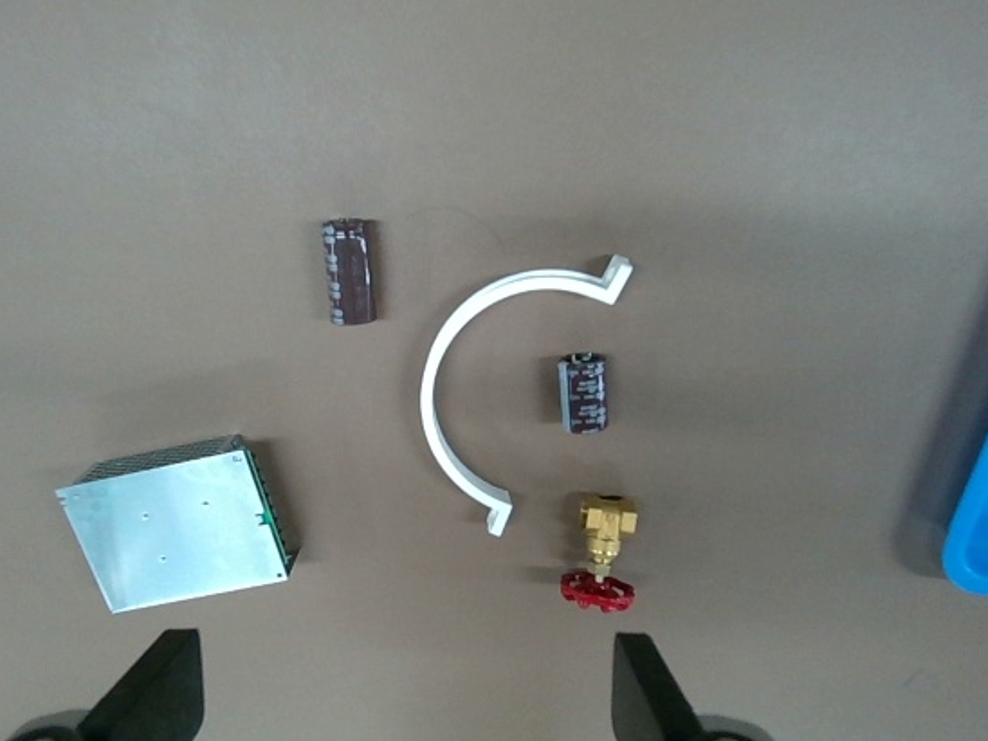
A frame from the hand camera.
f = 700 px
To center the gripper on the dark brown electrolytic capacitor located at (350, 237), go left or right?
Should be left.
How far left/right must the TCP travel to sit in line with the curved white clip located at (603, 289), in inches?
About 4.0 inches right, I think.
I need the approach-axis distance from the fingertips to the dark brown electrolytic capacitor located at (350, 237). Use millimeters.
Approx. 260 millimeters.
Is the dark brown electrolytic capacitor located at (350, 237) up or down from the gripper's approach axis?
It's up.
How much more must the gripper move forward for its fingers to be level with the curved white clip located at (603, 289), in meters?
It's 0.266 meters.
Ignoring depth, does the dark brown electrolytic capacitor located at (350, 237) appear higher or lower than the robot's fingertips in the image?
In the image, the dark brown electrolytic capacitor located at (350, 237) appears higher than the robot's fingertips.
